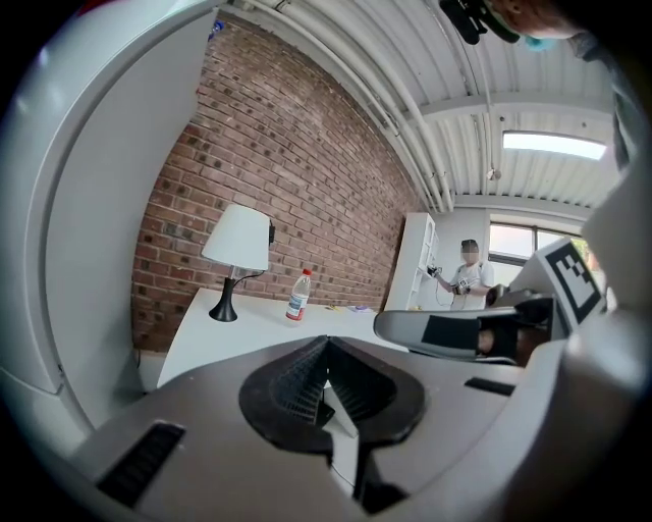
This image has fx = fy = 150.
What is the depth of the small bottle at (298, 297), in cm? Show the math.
True span ~ 19.3 cm
Edges: (292, 320), (307, 270)
Apparent span = sqrt((307 - 292)**2 + (320 - 270)**2) = 52 px
Depth = focal length * true span / apparent span = 150 * 19.3 / 52 = 55.7 cm
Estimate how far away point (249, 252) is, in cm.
40.4
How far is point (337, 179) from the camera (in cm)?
106.3
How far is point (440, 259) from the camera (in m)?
2.339
